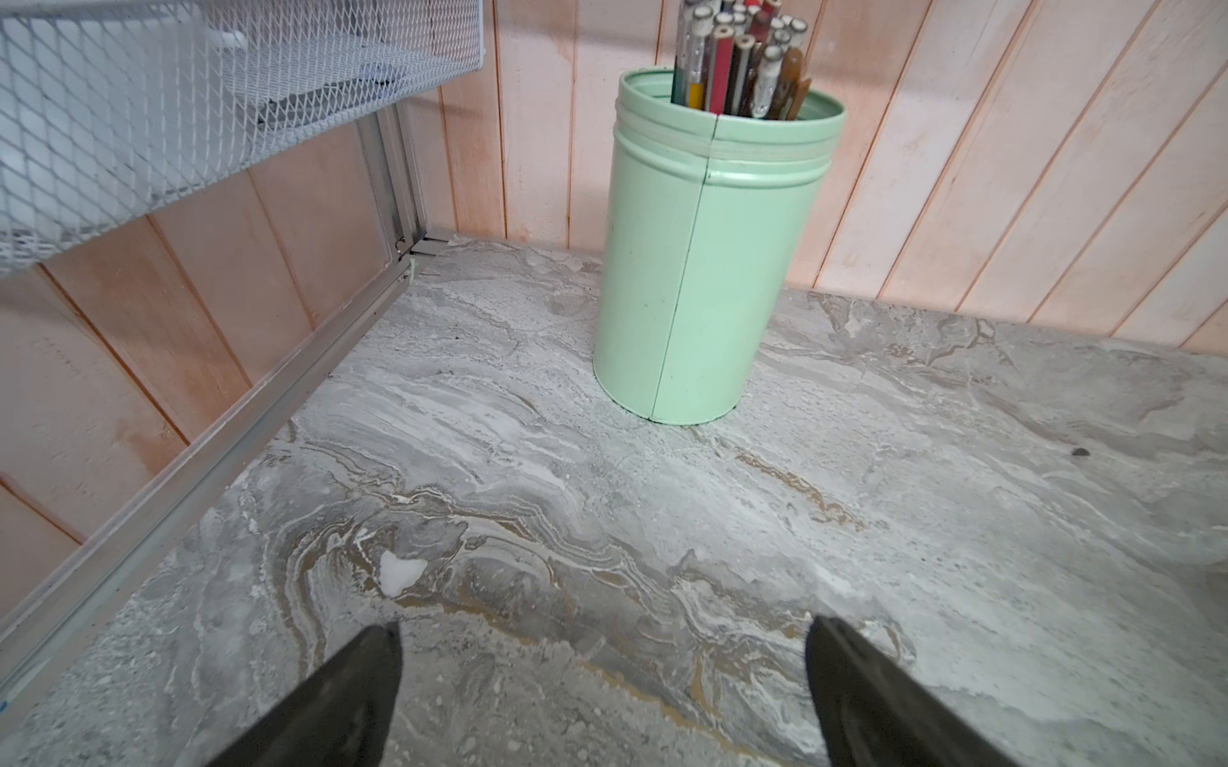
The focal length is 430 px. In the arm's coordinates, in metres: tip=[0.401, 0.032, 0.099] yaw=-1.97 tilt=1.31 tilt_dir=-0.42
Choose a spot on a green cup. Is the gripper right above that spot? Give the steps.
Green cup: pixel (704, 265)
Spot straight below the gripper: (586, 736)
Offset right in the picture ≈ 0.045 m
Offset up in the picture ≈ 0.143 m
Picture right, in the arm's axes = (cos(yaw), sin(yaw)) = (cos(-1.97), sin(-1.97)) = (-0.389, -0.921)
Picture up, in the arm's axes = (-sin(yaw), cos(yaw)) = (0.921, -0.389)
Move = offset right · picture right + offset up · picture up = 0.045 · (-0.389, -0.921) + 0.143 · (0.921, -0.389) = (0.114, -0.097) m
New position = tip + move = (0.401, 0.032) + (0.114, -0.097) = (0.515, -0.065) m
Distance to move = √(0.114² + (-0.097)²) = 0.150 m
Lined up (within 0.02 m)? 0.150 ≥ 0.02, so no
